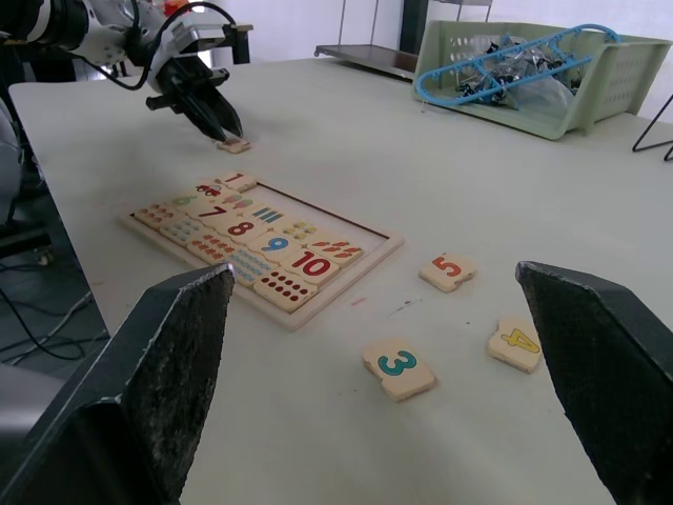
Question: Tell me by how much point (547, 145) is farther from the camera than point (166, 290). Use cm. Return JSON.
Answer: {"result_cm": 43.0}

Question: Give an estimate of the distance between point (557, 366) and point (166, 290). Use cm. Return JSON.
Answer: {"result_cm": 8.1}

Question: Does point (296, 485) fall at a range of less than 40 cm from the camera? Return JSON.
Answer: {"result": true}

Question: Give the 3D distance separating point (353, 440) and point (296, 485). Use cm. Return JSON.
Answer: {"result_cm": 3.2}

